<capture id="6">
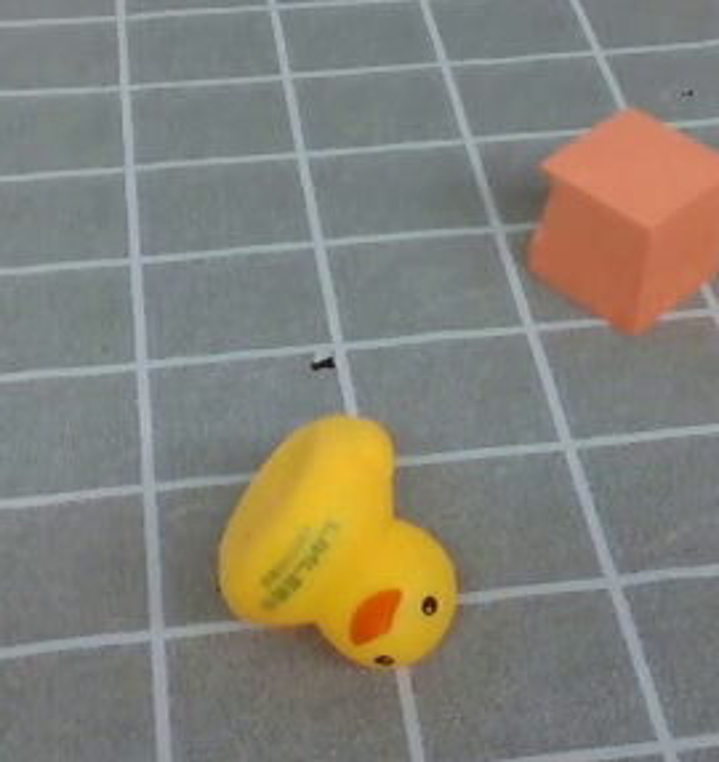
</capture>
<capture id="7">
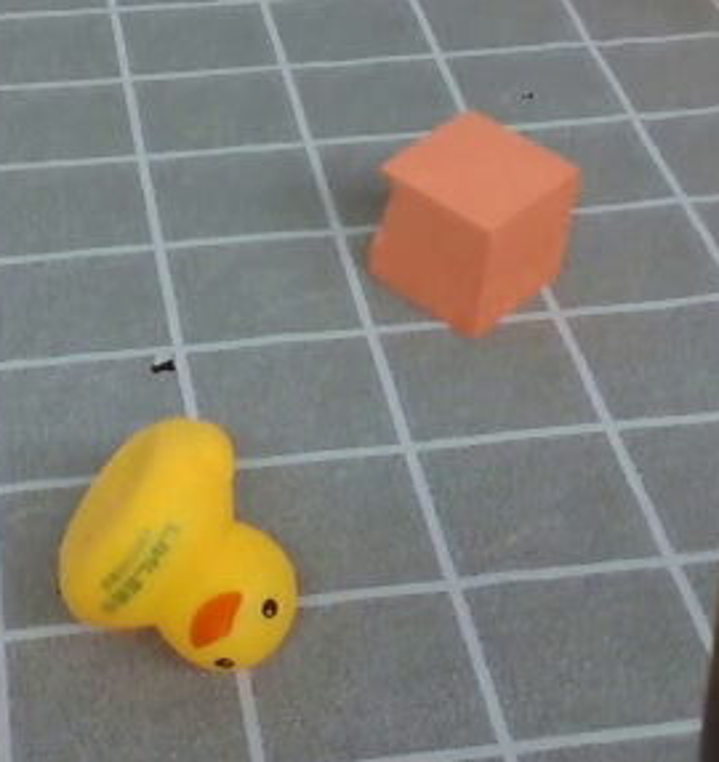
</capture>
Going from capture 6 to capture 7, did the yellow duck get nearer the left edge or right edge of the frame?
Left edge
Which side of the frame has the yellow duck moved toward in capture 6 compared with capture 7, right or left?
Right
